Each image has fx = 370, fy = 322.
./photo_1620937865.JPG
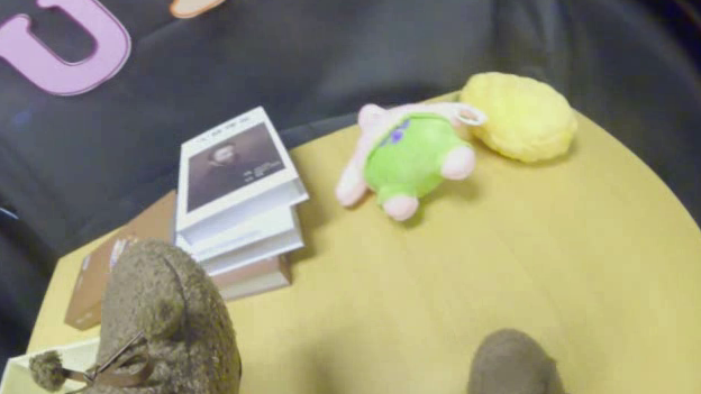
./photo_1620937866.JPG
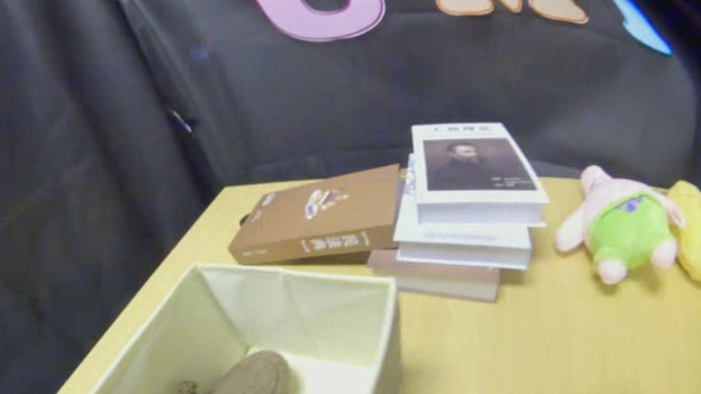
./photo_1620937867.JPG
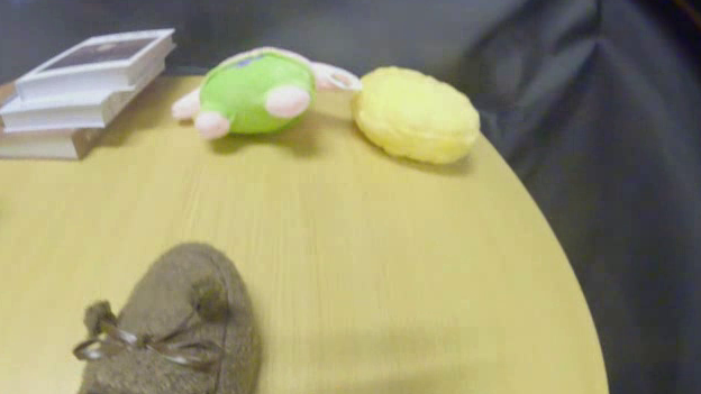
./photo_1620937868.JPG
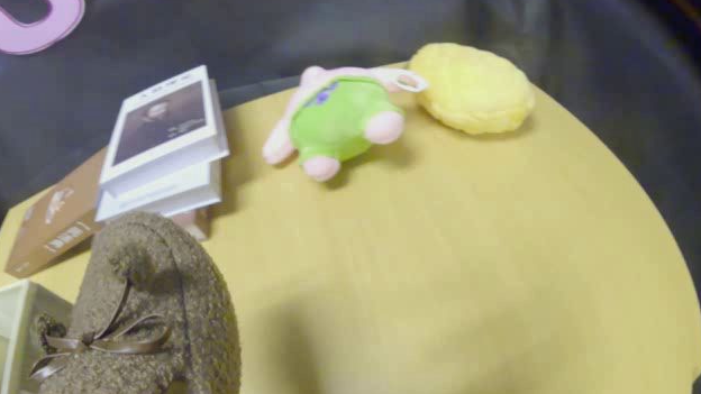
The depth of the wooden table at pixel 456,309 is 32.7 centimeters.
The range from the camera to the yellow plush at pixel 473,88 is 44.9 centimeters.
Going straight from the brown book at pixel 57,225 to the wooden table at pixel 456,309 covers 53.3 centimeters.
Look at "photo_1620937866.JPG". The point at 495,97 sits 74.1 centimeters from the camera.
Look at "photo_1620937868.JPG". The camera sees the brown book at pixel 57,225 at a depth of 40.9 centimeters.
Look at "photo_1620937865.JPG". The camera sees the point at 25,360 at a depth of 23.2 centimeters.
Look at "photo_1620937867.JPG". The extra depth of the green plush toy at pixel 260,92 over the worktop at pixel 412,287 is 8.3 centimeters.
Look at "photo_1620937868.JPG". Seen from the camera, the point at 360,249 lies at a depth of 39.1 centimeters.
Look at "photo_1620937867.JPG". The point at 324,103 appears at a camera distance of 57.3 centimeters.
